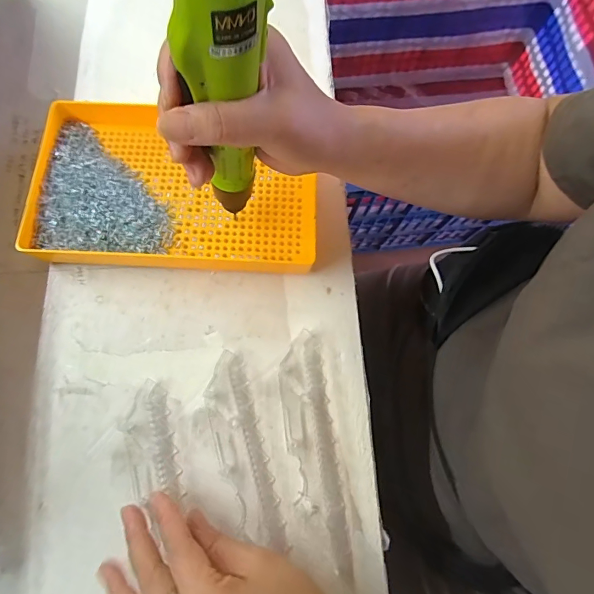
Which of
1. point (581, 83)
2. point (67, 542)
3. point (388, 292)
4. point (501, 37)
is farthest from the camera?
point (501, 37)

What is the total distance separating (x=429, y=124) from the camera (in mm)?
293

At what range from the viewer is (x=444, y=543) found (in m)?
0.411

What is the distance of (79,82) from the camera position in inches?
15.74

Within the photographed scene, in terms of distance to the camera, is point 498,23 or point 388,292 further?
point 498,23

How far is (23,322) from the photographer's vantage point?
34.2 cm

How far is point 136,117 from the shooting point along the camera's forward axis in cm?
36.3

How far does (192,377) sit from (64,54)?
1.207 feet

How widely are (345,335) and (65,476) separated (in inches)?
9.65

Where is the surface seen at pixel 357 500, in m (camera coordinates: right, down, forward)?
(0.044, 0.152, 0.332)

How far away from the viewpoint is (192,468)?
0.327 metres

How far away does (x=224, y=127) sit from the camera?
0.203 meters

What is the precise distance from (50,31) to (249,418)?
1.492 ft

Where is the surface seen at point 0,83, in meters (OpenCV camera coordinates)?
(-0.309, -0.223, 0.394)

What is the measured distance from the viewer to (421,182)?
1.031ft

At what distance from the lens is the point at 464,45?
1171 mm

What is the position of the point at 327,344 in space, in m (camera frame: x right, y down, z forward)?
(0.024, 0.038, 0.353)

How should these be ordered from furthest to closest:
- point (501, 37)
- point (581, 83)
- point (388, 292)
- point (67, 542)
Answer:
point (501, 37), point (581, 83), point (388, 292), point (67, 542)

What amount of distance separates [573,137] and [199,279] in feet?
0.975

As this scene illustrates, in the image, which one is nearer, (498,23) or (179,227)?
(179,227)

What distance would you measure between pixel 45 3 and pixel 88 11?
5.0cm

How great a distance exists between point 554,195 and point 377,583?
12.42 inches

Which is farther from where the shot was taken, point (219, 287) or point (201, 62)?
point (219, 287)
